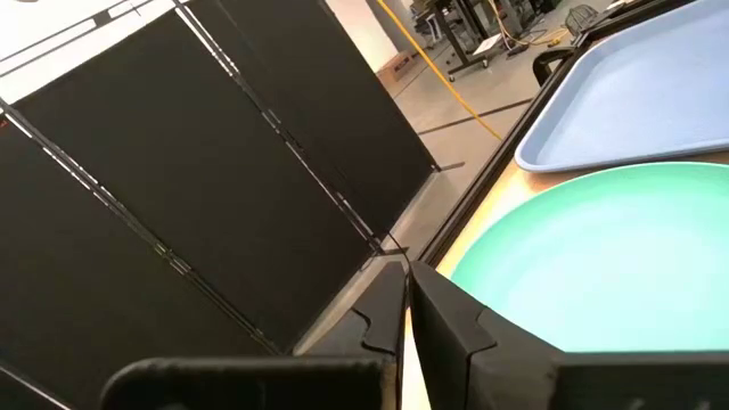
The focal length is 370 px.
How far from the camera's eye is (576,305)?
11.41 inches

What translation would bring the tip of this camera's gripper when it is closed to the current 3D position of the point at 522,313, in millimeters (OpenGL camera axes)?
(123, -71, -206)

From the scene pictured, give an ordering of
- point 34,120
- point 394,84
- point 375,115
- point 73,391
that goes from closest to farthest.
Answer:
1. point 34,120
2. point 73,391
3. point 375,115
4. point 394,84

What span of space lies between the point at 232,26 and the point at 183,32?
0.244 metres

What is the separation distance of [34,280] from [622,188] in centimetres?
219.5

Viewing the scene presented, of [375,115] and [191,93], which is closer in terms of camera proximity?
[191,93]

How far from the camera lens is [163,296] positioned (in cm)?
184.2

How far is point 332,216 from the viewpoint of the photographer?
88.02 inches

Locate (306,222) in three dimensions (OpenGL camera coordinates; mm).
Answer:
(-353, -81, -2160)

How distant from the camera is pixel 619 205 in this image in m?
0.328

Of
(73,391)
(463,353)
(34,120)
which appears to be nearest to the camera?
(463,353)

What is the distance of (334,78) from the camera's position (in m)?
2.217

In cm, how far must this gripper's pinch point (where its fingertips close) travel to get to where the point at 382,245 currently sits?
228.0

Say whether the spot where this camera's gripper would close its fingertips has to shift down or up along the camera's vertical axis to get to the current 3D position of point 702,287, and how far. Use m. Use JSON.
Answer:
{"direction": "down", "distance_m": 0.033}

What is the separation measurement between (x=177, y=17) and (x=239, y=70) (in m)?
0.355

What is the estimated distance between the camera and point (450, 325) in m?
0.068

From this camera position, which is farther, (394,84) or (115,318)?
(394,84)

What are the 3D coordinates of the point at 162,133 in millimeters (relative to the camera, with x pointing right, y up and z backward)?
(-989, 362, -1766)

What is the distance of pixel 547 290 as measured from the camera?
0.318 m

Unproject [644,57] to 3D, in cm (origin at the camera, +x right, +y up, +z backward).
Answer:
(38.8, 21.2, -51.1)

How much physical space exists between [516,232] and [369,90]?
2.144 meters

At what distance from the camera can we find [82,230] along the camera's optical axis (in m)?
1.675

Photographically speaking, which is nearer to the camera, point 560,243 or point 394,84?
point 560,243

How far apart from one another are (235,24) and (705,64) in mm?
1996

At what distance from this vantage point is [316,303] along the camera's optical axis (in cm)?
221.7

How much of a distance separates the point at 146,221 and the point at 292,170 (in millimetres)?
774

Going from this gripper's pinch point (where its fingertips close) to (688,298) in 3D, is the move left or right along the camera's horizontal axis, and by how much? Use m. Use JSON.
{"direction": "right", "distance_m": 0.204}
